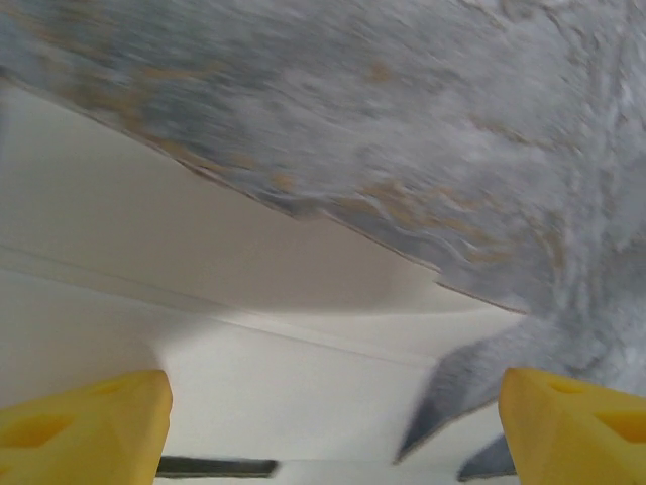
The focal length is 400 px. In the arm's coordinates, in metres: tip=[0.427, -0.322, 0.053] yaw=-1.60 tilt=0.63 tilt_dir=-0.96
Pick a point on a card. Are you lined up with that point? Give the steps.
Card: at (203, 254)
Spot straight below the gripper: (285, 355)
Error right in the image ≈ -0.024 m
Error up in the image ≈ 0.031 m
Image right, in the arm's axes = (cos(yaw), sin(yaw)) = (cos(-1.60), sin(-1.60)) = (-0.029, -1.000)
Image up, in the arm's axes = (-sin(yaw), cos(yaw)) = (1.000, -0.029)
Move = error right × image right + error up × image up = -0.024 × (-0.029, -1.000) + 0.031 × (1.000, -0.029) = (0.032, 0.023) m
Target = tip + move = (0.427, -0.322) + (0.032, 0.023) = (0.459, -0.299) m
Distance to move = √(0.032² + 0.023²) = 0.039 m
Lined up (within 0.02 m)? 0.039 ≥ 0.02, so no
